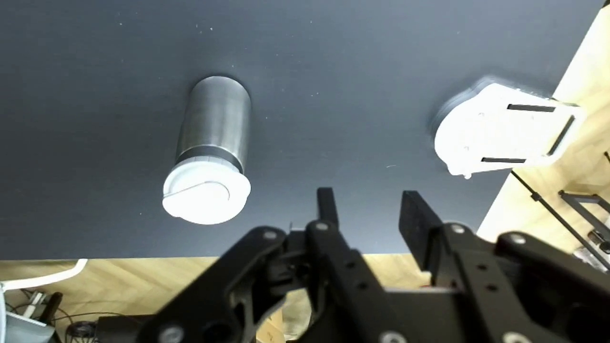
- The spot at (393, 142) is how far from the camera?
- It's about 65.7 centimeters away.
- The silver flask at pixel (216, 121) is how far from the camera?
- It's about 43.9 centimeters away.
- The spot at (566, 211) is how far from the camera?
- It's about 201.6 centimeters away.
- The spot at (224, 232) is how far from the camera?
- It's about 73.9 centimeters away.
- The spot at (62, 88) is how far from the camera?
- It's about 52.2 centimeters away.
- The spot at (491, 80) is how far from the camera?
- It's about 60.5 centimeters away.
